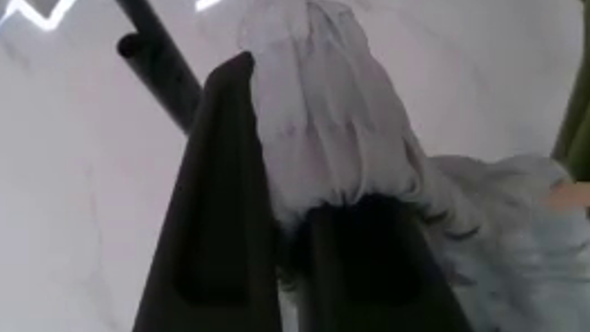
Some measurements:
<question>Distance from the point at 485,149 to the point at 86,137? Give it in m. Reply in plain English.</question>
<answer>The distance is about 0.76 m.</answer>
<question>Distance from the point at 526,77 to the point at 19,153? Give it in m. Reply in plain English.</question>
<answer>The distance is about 0.99 m.</answer>
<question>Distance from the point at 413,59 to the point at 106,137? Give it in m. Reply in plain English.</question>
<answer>The distance is about 0.62 m.</answer>
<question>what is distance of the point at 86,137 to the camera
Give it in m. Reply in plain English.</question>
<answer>The depth is 1.45 m.</answer>
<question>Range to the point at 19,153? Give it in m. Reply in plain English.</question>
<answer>Its depth is about 1.47 m.</answer>
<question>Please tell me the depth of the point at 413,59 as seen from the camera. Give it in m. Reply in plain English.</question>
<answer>1.36 m or so.</answer>
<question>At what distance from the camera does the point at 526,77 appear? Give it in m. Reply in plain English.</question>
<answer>It's roughly 1.30 m from the lens.</answer>
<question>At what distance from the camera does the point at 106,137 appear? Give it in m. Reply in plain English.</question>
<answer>Somewhere near 1.44 m.</answer>
